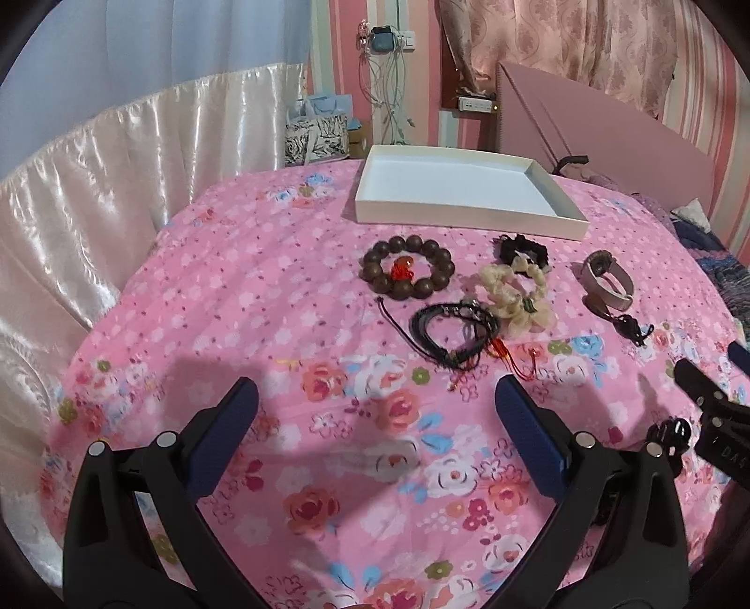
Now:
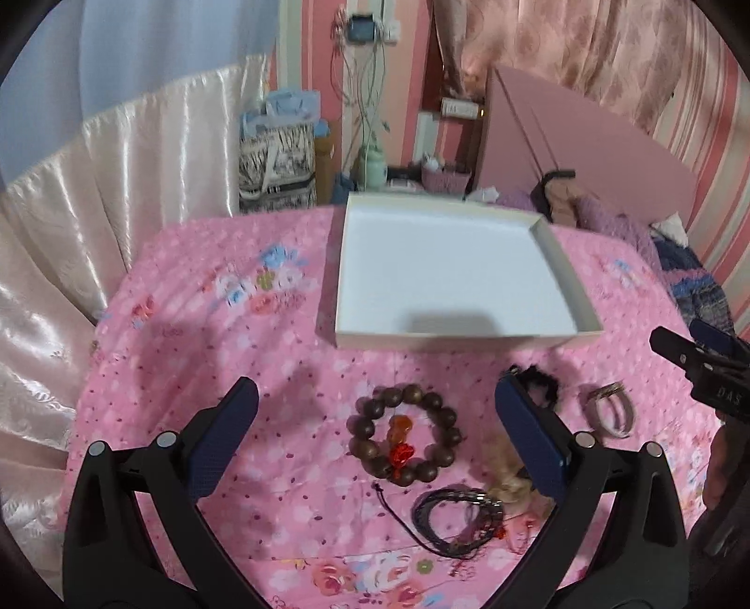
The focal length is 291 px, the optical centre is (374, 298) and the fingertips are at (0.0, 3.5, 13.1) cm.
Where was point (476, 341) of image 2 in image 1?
[470, 212]
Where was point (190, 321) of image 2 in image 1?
[243, 214]
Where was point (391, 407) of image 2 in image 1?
[396, 252]
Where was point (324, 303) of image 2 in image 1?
[349, 202]
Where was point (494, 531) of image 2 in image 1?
[493, 342]
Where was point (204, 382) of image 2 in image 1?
[249, 242]
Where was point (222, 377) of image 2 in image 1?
[265, 238]
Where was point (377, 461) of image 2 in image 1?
[380, 279]
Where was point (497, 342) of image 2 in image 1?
[488, 216]
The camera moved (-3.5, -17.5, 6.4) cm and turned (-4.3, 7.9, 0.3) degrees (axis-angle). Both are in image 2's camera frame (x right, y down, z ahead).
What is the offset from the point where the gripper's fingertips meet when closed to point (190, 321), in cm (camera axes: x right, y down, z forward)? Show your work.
In image 1: (243, 214)
Lens distortion: too large to triangulate
Estimated depth: about 27.8 cm
Right of the camera: about -20.6 cm
Down from the camera: about 2.6 cm
Offset = (right, down, depth) - fingertips = (-20.6, 2.6, 27.8) - (0.0, 3.5, 13.1) = (-20.6, -0.9, 14.7) cm
Between the fingers? no
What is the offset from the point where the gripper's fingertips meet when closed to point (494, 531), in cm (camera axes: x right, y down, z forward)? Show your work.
In image 1: (493, 342)
Lens distortion: too large to triangulate
Estimated depth: about 16.7 cm
Right of the camera: about 10.0 cm
Down from the camera: about 19.4 cm
Offset = (right, down, depth) - fingertips = (10.0, 19.4, 16.7) - (0.0, 3.5, 13.1) = (10.0, 15.9, 3.6) cm
Between the fingers? no
